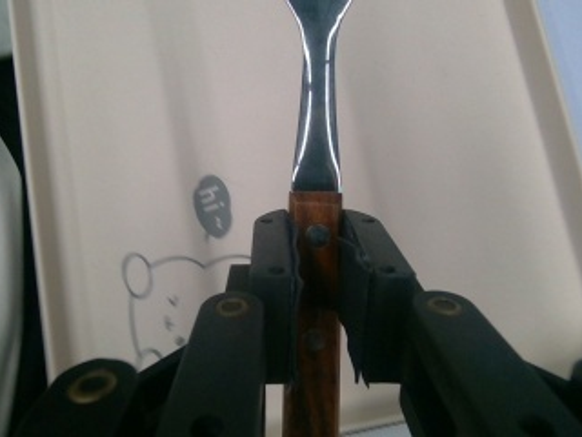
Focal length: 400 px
**Question:** In this image, is point (x=401, y=99) over 10 in away from the camera? (yes/no)
**Answer:** no

**Question:** Point (x=441, y=217) and point (x=430, y=401): distance?
**Answer:** around 6.1 in

**Question:** Is point (x=430, y=401) nearer the camera than point (x=530, y=135), or is it the reverse?
**Answer:** point (x=430, y=401)

**Question:** Guess how far point (x=6, y=254) is from the lens.
**Answer:** around 8.1 in

